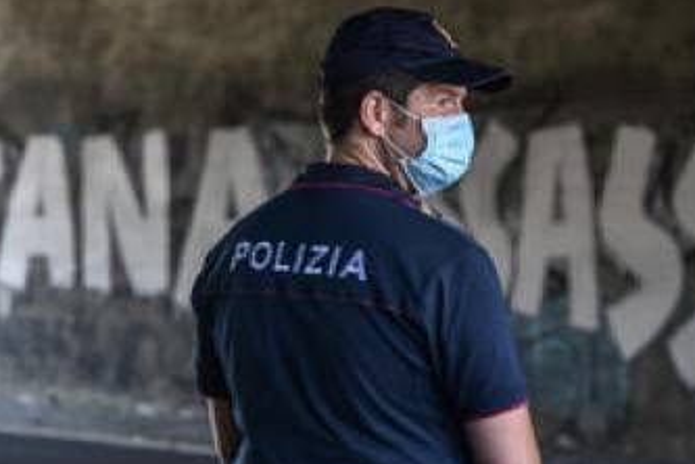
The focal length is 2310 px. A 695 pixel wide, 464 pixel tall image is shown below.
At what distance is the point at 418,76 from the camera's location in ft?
12.5

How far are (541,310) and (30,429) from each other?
4.30 metres

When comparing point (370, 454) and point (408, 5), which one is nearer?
point (370, 454)

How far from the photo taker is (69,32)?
19.5 m

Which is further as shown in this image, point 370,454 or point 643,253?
point 643,253

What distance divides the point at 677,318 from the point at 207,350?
11617 mm

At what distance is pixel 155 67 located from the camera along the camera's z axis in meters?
18.9

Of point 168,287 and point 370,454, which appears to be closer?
point 370,454

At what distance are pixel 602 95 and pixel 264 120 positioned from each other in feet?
10.7

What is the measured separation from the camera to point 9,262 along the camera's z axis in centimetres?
2005

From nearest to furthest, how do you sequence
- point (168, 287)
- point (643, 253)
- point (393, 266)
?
point (393, 266), point (643, 253), point (168, 287)

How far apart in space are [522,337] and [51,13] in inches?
219

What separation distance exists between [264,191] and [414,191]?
14075 millimetres

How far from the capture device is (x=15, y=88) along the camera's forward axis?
784 inches

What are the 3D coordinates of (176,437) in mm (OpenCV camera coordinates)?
(-1287, 1546, 17373)

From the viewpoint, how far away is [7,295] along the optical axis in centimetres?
2009

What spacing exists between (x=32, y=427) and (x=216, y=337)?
14.4 metres

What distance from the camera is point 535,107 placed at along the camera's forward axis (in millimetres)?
16246

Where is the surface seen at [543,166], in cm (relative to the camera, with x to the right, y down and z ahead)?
(137, -46, 1619)

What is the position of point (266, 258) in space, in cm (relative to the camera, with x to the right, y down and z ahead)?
(-13, 4, 383)

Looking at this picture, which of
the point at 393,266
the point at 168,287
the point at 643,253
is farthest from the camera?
the point at 168,287

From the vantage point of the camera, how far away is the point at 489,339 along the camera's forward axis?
3635 millimetres

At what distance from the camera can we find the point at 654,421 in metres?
15.6
